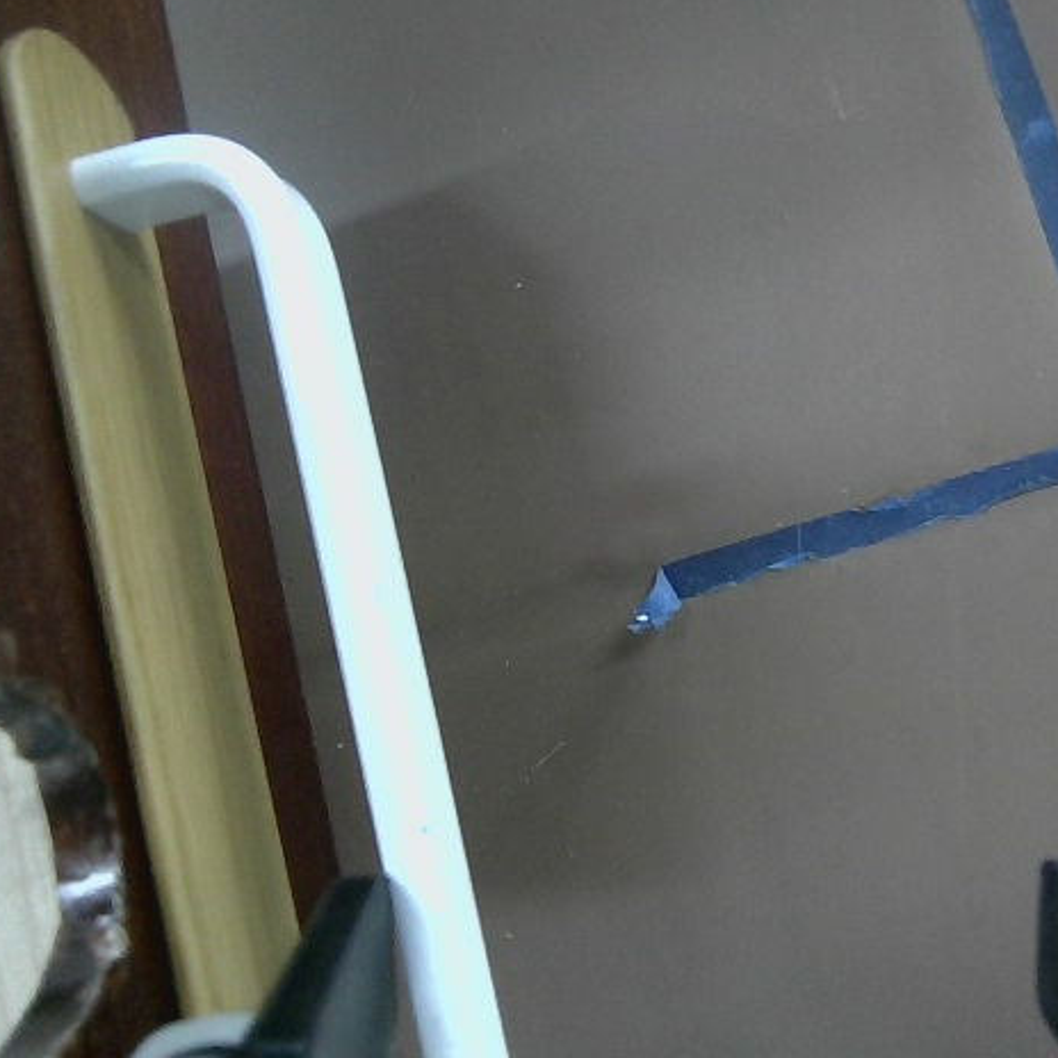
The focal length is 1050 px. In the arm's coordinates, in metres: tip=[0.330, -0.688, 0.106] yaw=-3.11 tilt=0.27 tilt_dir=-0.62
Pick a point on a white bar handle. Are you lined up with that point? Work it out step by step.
White bar handle: at (153, 181)
Where the gripper would land: (773, 774)
Offset right in the image: about -0.075 m
Offset up in the image: about 0.107 m
Image right, in the arm's axes = (cos(yaw), sin(yaw)) = (cos(-3.11), sin(-3.11)) = (-1.000, -0.032)
Image up, in the arm's axes = (-sin(yaw), cos(yaw)) = (0.032, -1.000)
Move = offset right * image right + offset up * image up = -0.075 * (-1.000, -0.032) + 0.107 * (0.032, -1.000) = (0.078, -0.105) m
Goal = tip + move = (0.330, -0.688) + (0.078, -0.105) = (0.408, -0.793) m
Length of the move = sqrt(0.078^2 + (-0.105)^2) = 0.131 m
Lined up (within 0.02 m)? 0.131 >= 0.02, so no
